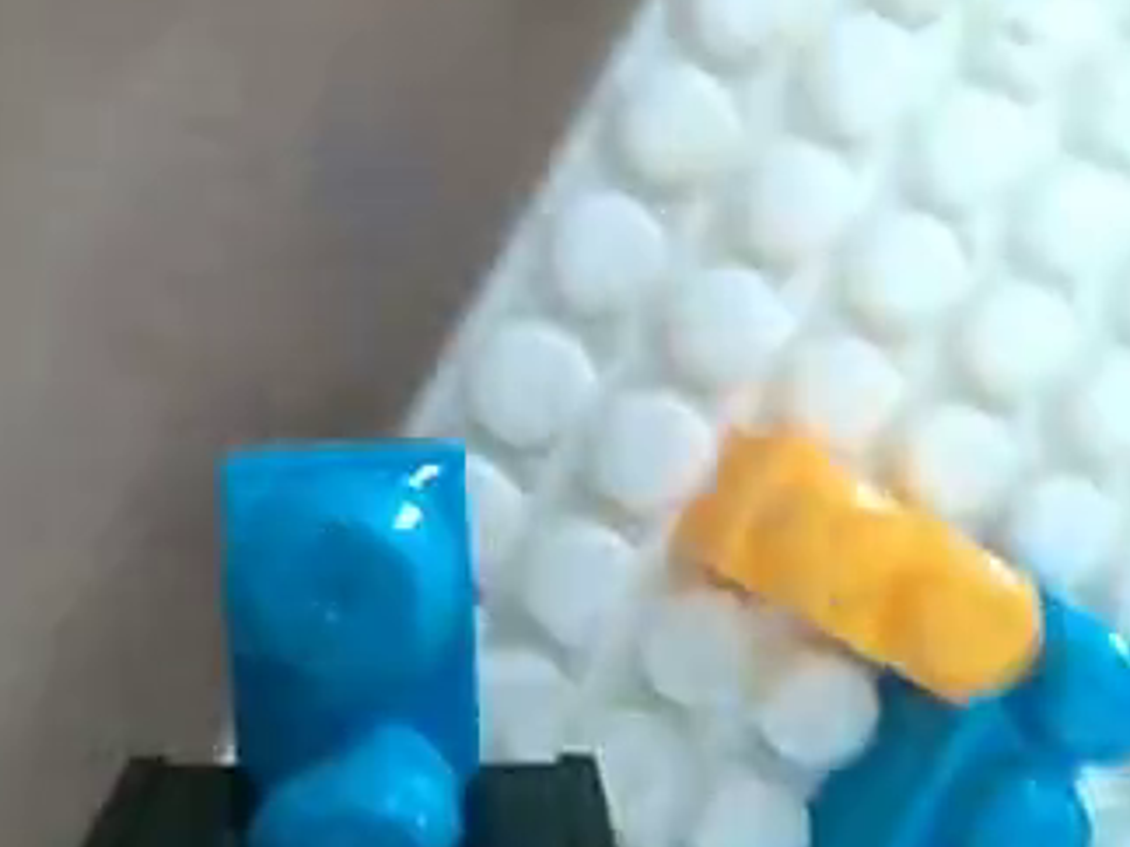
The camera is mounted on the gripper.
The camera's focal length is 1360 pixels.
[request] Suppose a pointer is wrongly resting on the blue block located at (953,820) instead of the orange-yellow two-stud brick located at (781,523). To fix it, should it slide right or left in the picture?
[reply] Left.
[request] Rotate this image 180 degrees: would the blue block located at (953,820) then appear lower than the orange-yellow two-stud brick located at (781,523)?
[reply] No.
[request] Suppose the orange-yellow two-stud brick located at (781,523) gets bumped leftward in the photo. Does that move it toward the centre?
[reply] Yes.
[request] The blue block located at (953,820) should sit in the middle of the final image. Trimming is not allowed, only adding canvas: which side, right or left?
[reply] Right.
